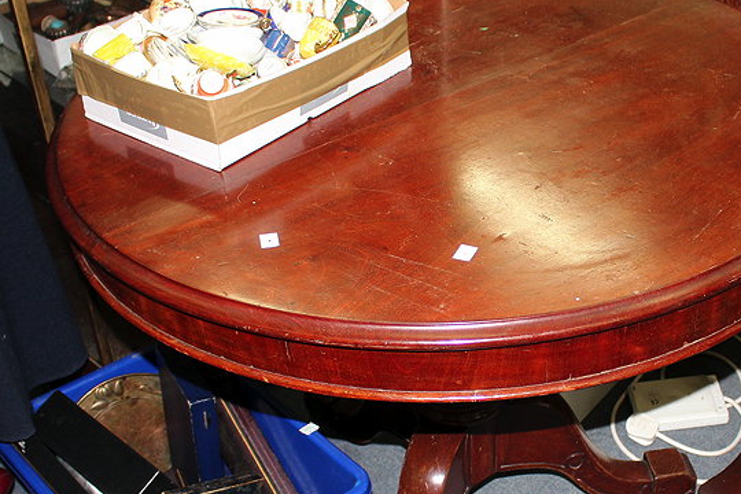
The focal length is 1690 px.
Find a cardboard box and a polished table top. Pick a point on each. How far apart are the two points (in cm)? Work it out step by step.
Cardboard box: pixel (243, 104), depth ≈ 225.1 cm
Polished table top: pixel (483, 233), depth ≈ 214.6 cm
Offset in the image plane ≈ 36.3 cm
Depth offset = 225.1 − 214.6 = 10.5 cm
Distance = √(offset in the image plane² + depth offset²) = √(36.3² + 10.5²) = 37.8 cm
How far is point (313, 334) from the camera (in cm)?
203.6
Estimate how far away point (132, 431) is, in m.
2.903
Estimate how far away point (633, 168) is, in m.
2.249
